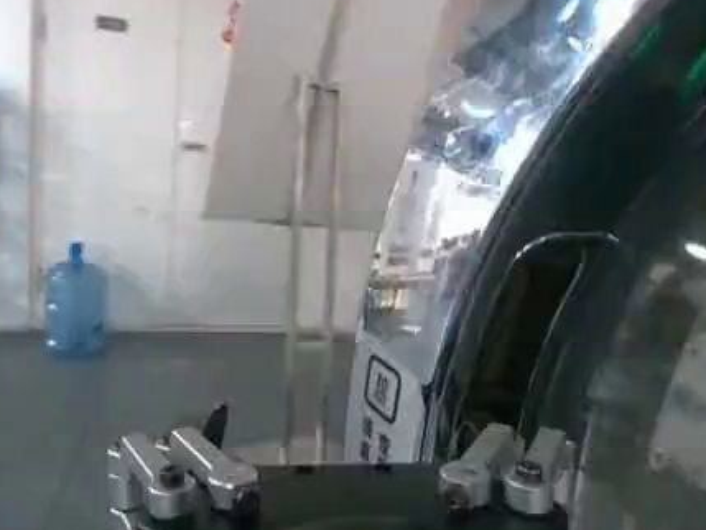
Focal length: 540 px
The spot at (413, 27) appears at a camera distance of 4.9 ft.
The spot at (280, 101) appears at a camera distance of 4.4 ft.
With the spot at (267, 135) set to zero depth, the spot at (399, 135) sits at 0.8 ft.
In camera coordinates, the spot at (402, 15) has a depth of 4.8 ft.
The camera is separated from the spot at (308, 60) by 4.4 ft.
Seen from the camera, the spot at (246, 195) lies at a depth of 4.5 ft.
